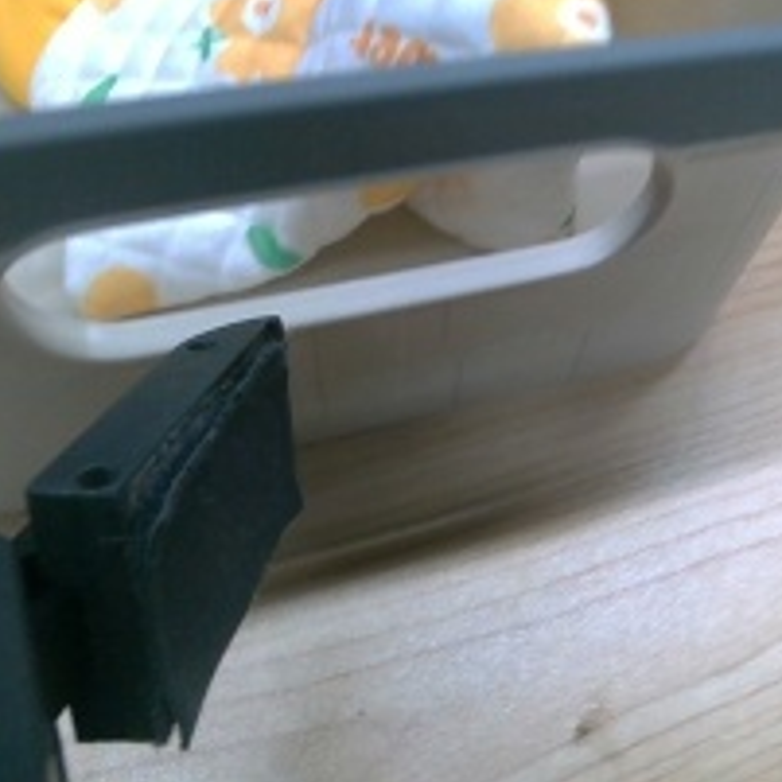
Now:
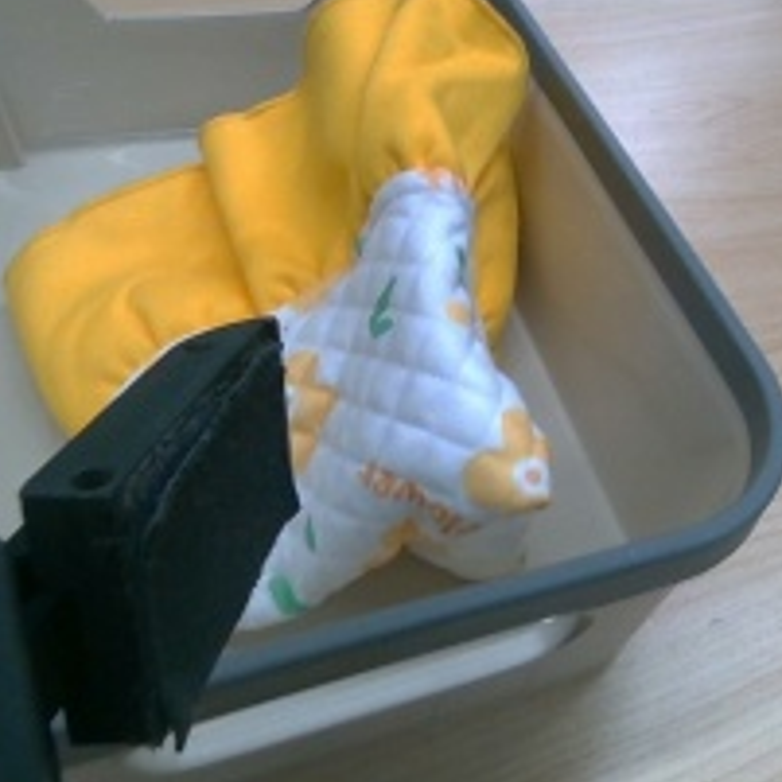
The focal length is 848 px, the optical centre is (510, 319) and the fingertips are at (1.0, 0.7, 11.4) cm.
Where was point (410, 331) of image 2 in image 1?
out of view
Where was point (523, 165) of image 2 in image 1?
out of view
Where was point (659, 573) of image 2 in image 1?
[781, 99]
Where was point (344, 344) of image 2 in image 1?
out of view
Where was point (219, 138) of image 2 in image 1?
out of view
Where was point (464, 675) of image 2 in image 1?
[496, 279]
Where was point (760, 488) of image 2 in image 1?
out of view
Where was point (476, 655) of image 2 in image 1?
[507, 259]
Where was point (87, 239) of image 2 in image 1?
out of view
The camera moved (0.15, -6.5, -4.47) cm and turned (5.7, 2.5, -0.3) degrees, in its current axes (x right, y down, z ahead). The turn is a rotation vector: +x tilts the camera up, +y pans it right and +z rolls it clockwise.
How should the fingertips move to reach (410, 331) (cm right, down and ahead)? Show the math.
Match in image 1: out of view, so can't triangulate
Estimated depth ≈ 18.7 cm
Right of the camera = (x - centre x) · depth / focal length = (410 - 510) · 18.7 / 848 = -2.2 cm
Down from the camera = (y - centre y) · depth / focal length = (331 - 319) · 18.7 / 848 = 0.3 cm
Offset = (right, down, depth) - fingertips = (-2.2, 0.3, 18.7) - (1.0, 0.7, 11.4) = (-3.2, -0.4, 7.3) cm
Is that point where the fingertips would close? no
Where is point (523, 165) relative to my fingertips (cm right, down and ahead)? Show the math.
Match in image 1: out of view, so can't triangulate
Estimated depth ≈ 28.2 cm
Right of the camera = (x - centre x) · depth / focal length = (523 - 510) · 28.2 / 848 = 0.4 cm
Down from the camera = (y - centre y) · depth / focal length = (165 - 319) · 28.2 / 848 = -5.1 cm
Offset = (right, down, depth) - fingertips = (0.4, -5.1, 28.2) - (1.0, 0.7, 11.4) = (-0.6, -5.8, 16.8) cm
Is that point where the fingertips would close? no
